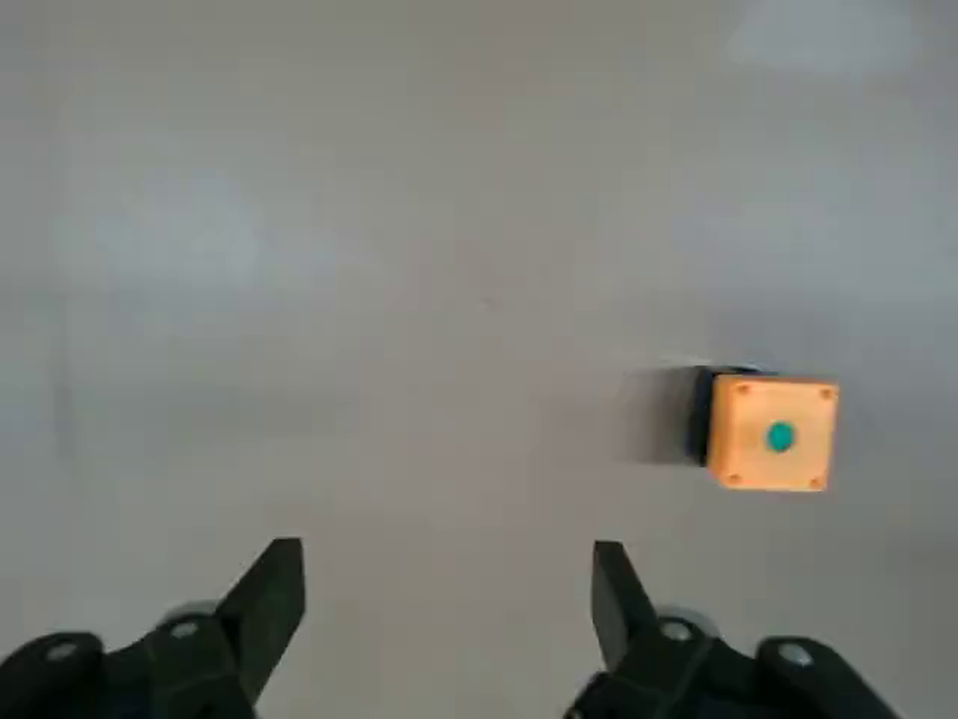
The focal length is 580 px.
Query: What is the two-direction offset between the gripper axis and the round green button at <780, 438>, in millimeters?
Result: It's 217 millimeters to the right and 32 millimeters down.
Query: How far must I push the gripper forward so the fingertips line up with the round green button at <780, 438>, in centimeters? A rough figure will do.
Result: Close to 26 centimeters.
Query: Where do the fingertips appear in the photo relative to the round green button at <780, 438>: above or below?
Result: In the photo, the fingertips are below the round green button at <780, 438>.
